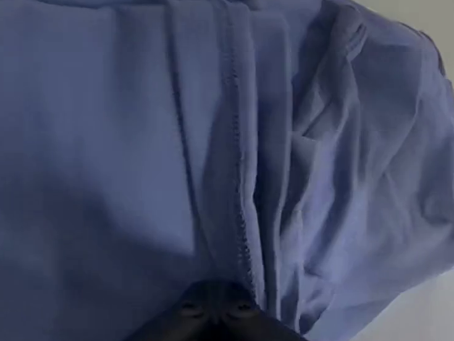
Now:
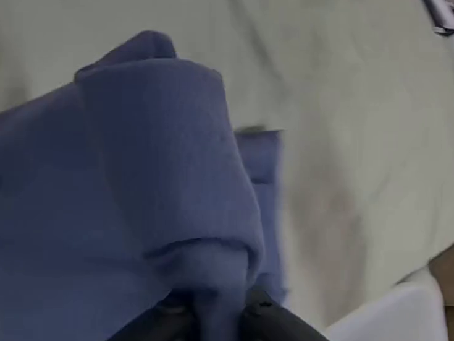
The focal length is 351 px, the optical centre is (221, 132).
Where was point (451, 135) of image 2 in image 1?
out of view
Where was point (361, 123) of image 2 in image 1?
out of view
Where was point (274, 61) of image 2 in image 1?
out of view
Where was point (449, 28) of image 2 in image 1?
out of view
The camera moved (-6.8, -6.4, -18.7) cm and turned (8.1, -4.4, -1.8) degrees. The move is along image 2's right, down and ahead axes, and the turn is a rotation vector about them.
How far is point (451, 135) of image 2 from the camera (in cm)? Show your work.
In image 1: out of view, so can't triangulate
Estimated depth ~ 54.7 cm
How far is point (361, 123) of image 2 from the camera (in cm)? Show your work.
In image 1: out of view, so can't triangulate
Estimated depth ~ 40.4 cm
